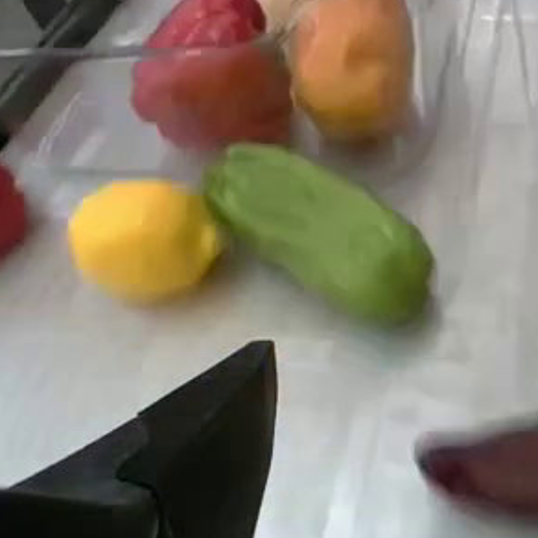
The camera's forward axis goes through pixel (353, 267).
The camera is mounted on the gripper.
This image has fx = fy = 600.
Find the lemon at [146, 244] in the camera frame (x right, y forward, z up) and report its coordinates in cm. -> (-8.6, 24.6, 1.0)
